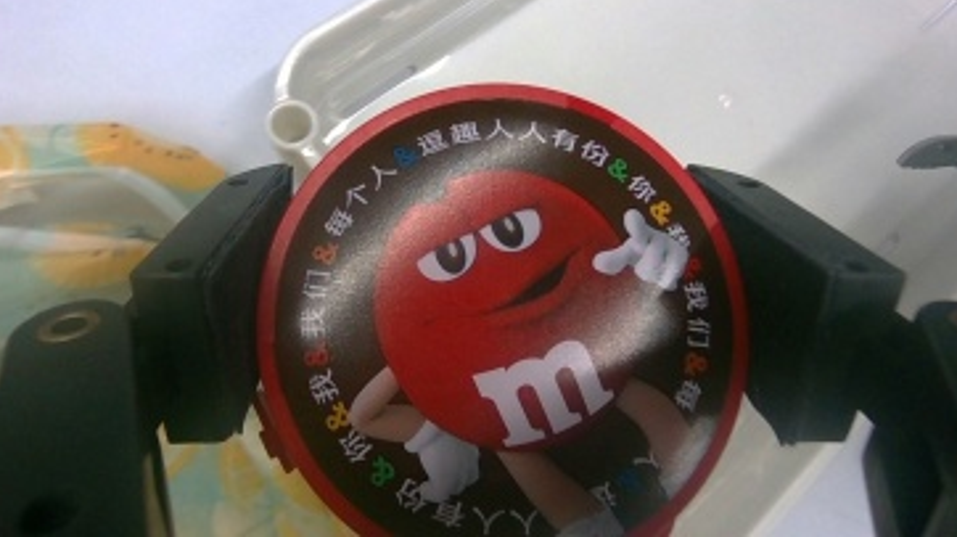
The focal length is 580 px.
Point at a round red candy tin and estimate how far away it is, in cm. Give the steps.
Position in the image: (503, 324)
Opposite edges: (260, 309), (744, 309)
Size in pixels = 744 − 260 = 484 px
Actual size ≈ 7.0 cm
Depth = focal length × actual size / size in pixels = 580 × 7.0 / 484 = 8.4 cm
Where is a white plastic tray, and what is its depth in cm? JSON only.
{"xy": [783, 27], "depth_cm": 25.5}
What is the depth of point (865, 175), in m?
0.24
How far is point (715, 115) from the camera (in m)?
0.24
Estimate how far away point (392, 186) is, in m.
0.08
